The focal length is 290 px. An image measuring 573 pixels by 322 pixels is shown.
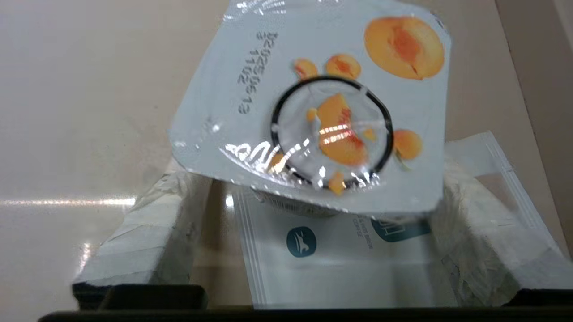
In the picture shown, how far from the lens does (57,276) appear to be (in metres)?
0.37

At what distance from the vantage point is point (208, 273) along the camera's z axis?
1.255ft

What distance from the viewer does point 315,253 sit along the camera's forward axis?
37.9 centimetres

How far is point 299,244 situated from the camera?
377mm

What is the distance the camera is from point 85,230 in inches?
15.10

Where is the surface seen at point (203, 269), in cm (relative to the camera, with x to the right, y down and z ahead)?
(-11.1, 14.3, 38.5)

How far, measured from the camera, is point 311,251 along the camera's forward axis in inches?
14.91

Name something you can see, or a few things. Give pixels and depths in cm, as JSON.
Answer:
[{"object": "white coffee sachet", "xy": [331, 259], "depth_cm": 38.2}]

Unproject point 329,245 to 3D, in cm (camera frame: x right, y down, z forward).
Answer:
(5.6, 11.1, 38.6)

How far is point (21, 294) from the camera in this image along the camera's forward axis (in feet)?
1.21

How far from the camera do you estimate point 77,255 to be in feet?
1.25
